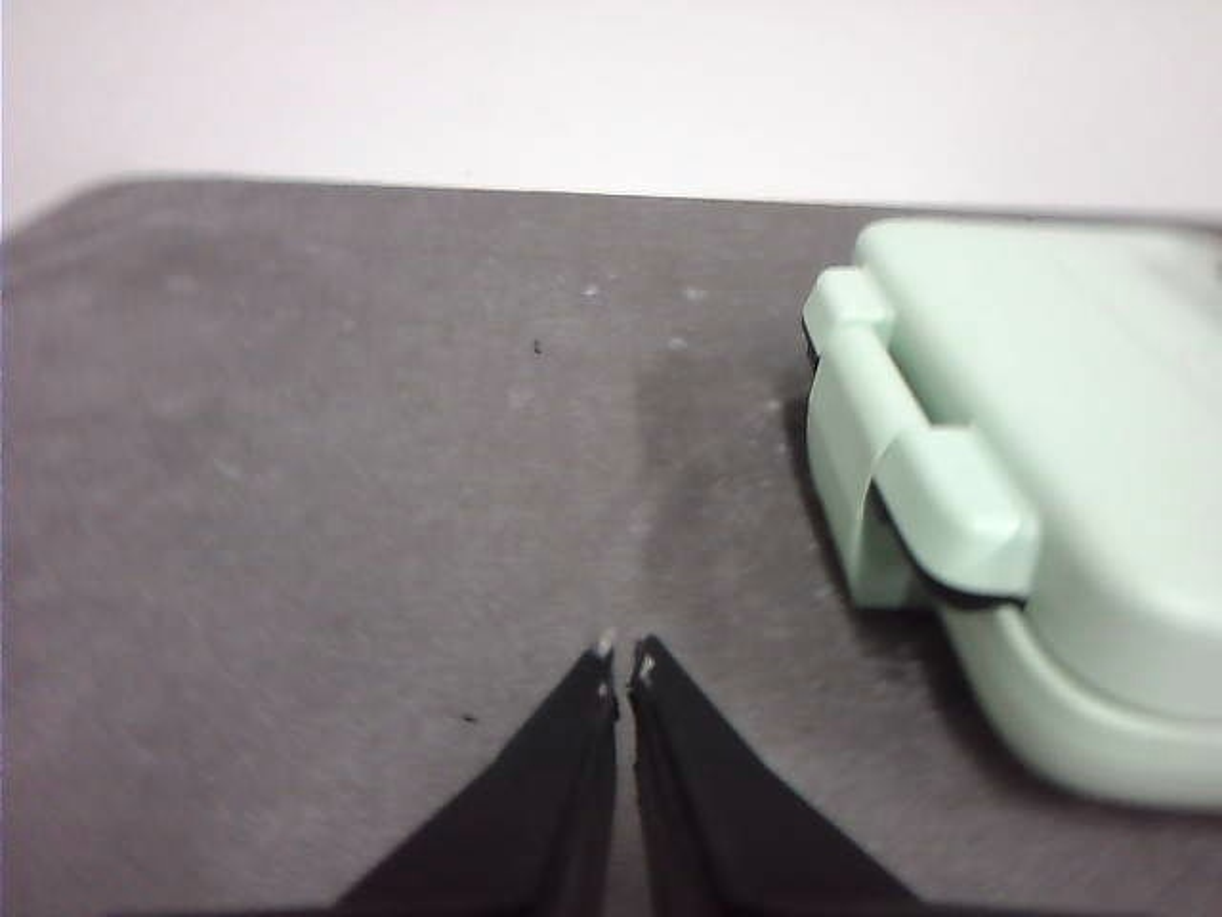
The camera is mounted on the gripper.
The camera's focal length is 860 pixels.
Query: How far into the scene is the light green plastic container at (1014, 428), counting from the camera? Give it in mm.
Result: 243 mm
